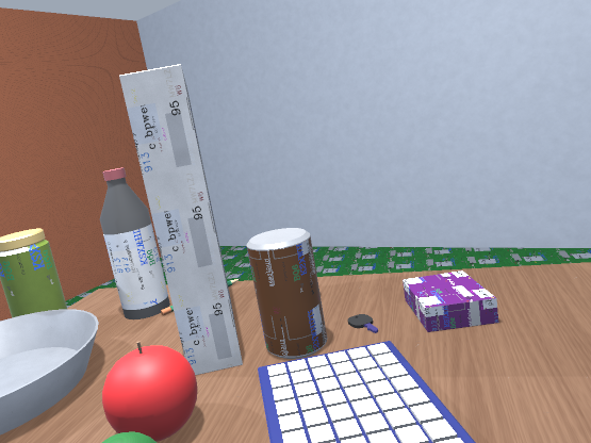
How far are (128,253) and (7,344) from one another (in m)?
0.194

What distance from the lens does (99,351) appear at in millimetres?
535

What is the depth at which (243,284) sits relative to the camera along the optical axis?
0.696m

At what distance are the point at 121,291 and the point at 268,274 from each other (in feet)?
0.942

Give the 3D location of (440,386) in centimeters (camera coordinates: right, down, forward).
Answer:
(11.7, 13.5, 38.8)

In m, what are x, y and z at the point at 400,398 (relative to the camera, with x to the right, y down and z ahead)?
(0.078, 0.135, 0.355)

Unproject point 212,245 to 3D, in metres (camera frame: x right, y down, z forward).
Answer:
(-0.082, 0.024, 0.431)

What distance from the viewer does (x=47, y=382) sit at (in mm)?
407

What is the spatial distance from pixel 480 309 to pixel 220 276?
260mm

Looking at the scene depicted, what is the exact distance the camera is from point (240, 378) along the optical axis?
436mm

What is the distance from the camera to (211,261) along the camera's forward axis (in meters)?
0.433

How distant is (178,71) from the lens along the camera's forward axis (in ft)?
1.296

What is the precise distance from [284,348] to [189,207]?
0.171 meters

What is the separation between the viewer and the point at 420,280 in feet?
1.769

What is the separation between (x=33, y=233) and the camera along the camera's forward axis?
1.896 ft

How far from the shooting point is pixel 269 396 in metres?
0.377
